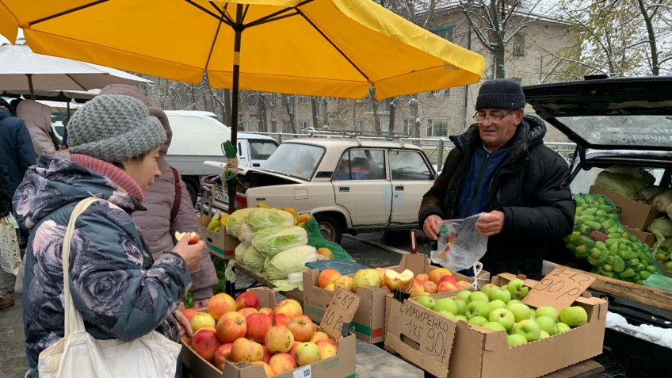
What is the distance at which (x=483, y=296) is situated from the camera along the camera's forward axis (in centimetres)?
214

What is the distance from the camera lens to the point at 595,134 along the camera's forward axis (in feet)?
13.8

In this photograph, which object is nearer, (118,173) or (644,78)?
(118,173)

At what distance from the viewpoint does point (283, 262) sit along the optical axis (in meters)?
3.16

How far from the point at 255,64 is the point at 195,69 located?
2.28 feet

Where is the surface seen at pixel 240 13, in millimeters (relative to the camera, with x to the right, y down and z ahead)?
(-857, -1579, 3988)

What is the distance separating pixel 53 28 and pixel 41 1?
0.77 metres

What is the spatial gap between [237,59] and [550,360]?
3529 millimetres

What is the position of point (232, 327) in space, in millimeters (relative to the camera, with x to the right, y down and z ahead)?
(-475, 638, 2043)

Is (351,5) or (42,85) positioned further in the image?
(42,85)

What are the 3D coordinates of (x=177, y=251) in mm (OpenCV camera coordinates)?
(-594, 234, 1661)

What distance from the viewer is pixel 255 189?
6578 mm

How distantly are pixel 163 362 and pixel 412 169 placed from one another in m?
6.95

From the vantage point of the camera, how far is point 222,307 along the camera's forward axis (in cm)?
227

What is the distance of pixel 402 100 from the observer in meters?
30.0

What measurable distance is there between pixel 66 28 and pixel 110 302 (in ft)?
12.3

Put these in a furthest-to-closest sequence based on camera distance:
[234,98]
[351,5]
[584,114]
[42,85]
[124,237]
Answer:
1. [42,85]
2. [234,98]
3. [584,114]
4. [351,5]
5. [124,237]

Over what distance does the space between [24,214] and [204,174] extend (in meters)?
10.6

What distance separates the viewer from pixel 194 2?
3.97 metres

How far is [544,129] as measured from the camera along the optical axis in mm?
2859

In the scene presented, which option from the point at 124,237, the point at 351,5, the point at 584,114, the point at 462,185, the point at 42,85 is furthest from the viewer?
the point at 42,85

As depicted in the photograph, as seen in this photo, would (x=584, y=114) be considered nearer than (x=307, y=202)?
Yes

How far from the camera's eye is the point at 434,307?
2.09 metres
